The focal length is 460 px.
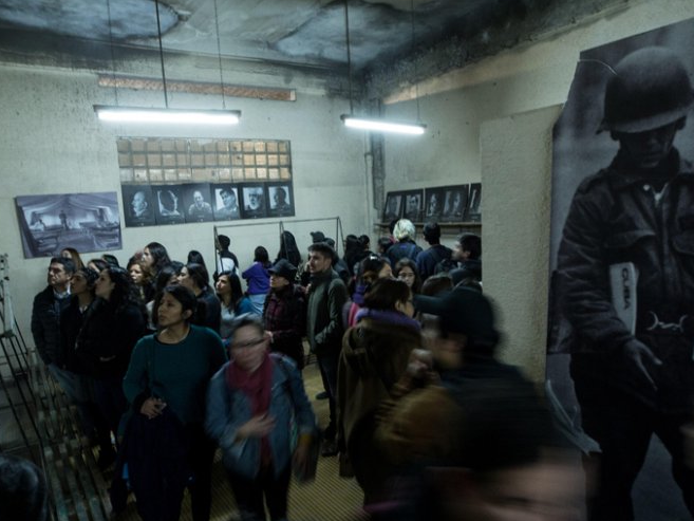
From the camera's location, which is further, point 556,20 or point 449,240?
point 449,240

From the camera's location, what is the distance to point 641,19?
5947mm

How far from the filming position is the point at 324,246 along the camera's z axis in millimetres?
3750

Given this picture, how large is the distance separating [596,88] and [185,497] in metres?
3.68

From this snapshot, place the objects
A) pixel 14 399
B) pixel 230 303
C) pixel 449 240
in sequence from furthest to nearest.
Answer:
pixel 449 240 > pixel 14 399 > pixel 230 303

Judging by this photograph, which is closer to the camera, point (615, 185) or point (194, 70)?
point (615, 185)

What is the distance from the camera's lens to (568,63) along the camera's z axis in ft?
22.3

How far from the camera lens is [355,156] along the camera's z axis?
10.3m

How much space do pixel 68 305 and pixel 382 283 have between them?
8.13 feet

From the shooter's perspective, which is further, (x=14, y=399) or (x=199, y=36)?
(x=199, y=36)

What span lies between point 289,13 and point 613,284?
6509mm

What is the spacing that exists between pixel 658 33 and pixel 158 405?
2872 millimetres

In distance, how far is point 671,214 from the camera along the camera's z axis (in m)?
1.87

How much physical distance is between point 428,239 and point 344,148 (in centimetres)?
468

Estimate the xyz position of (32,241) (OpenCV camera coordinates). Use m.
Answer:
(-4.93, -0.29, 7.06)

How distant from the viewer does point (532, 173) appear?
90.5 inches

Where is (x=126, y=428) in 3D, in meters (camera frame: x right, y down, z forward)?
(-1.27, 0.97, 2.58)

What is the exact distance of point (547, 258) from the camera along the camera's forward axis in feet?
7.47

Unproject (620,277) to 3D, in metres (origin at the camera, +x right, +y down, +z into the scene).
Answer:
(1.17, 0.08, 2.03)

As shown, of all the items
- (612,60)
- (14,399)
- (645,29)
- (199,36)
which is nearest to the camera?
(612,60)

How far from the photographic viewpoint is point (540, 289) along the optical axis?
2.33 m

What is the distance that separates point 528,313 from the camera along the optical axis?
237 centimetres

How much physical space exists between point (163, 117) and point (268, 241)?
12.8ft
